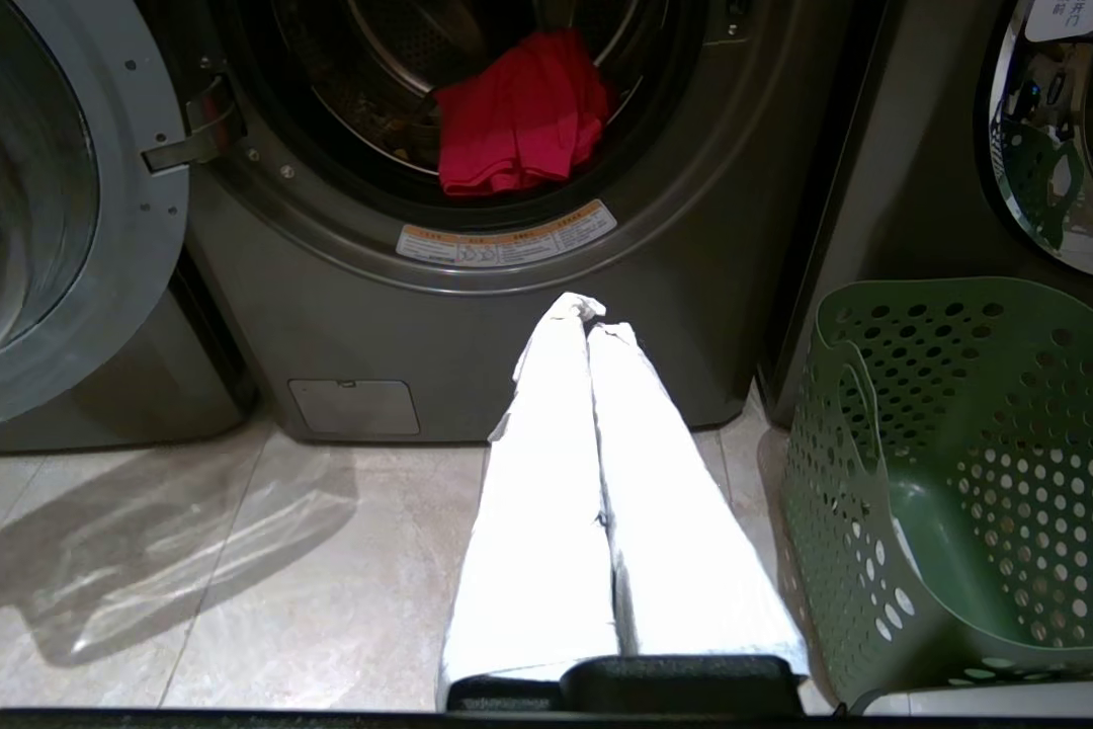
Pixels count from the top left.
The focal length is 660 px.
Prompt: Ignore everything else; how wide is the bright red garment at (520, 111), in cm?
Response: 20.6 centimeters

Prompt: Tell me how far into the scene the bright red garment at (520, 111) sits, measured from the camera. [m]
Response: 0.742 meters

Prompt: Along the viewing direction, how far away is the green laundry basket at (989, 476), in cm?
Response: 76.6 centimeters

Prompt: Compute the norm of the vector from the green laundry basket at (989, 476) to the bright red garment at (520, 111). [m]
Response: 0.690 meters

